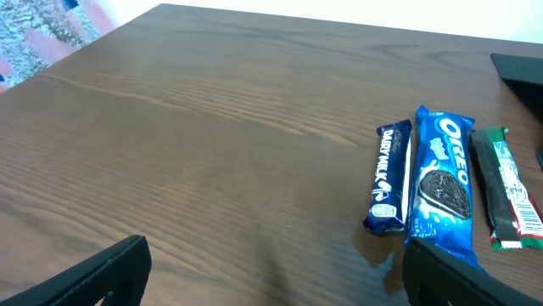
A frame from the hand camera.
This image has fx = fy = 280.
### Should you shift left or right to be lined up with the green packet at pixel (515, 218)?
Right

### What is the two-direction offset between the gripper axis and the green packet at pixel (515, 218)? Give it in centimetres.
Right by 19.5 centimetres, down by 7.1 centimetres

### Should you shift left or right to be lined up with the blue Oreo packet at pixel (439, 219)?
Right

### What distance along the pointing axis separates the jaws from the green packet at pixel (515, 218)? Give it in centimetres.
10.4 centimetres

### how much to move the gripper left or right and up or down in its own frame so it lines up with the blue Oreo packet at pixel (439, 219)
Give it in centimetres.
Right by 12.3 centimetres, down by 6.0 centimetres

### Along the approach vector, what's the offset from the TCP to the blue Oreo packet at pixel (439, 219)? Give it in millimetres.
89 millimetres

